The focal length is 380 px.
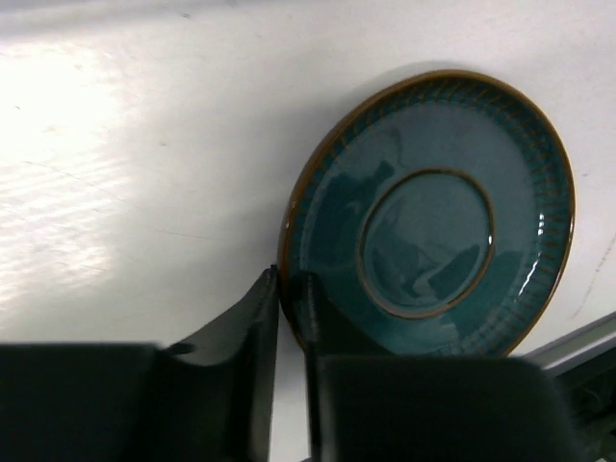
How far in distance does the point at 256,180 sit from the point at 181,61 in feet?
0.153

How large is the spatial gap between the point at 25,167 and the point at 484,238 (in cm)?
18.3

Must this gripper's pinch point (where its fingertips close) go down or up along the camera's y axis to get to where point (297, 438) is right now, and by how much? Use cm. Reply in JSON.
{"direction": "down", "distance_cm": 8.0}

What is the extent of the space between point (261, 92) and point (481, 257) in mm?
125

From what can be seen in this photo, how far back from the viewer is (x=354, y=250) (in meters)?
0.156

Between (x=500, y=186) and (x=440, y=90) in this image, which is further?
(x=500, y=186)

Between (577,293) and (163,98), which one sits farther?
(577,293)

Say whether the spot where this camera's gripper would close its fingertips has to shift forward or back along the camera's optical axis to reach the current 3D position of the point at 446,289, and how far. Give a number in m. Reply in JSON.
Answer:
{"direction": "forward", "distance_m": 0.027}

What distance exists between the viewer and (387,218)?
6.19 inches

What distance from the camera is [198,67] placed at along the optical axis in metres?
0.125

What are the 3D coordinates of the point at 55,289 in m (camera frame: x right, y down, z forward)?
(-0.088, 0.019, 0.130)

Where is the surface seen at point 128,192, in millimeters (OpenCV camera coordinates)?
(-61, -14, 129)

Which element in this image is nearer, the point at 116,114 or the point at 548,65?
the point at 116,114

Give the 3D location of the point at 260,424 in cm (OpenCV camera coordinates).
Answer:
(-1.0, 4.2, 8.3)

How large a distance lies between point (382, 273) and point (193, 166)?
8.9 cm

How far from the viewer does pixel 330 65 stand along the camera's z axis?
138 millimetres

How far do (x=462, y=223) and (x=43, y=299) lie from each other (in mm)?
169

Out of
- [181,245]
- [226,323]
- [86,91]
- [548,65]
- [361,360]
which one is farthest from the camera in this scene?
[548,65]

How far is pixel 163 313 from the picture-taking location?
0.143 metres

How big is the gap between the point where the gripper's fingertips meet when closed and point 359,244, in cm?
3.1

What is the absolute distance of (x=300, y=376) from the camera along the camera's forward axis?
1.68 inches

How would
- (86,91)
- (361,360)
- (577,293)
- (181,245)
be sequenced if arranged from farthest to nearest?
1. (577,293)
2. (181,245)
3. (86,91)
4. (361,360)

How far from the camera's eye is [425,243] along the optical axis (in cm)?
16.6

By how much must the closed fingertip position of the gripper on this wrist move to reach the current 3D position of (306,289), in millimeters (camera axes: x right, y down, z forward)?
(6, 0, -26)

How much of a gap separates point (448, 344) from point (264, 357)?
128 mm

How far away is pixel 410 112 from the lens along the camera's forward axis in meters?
0.147

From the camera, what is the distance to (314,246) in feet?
0.492
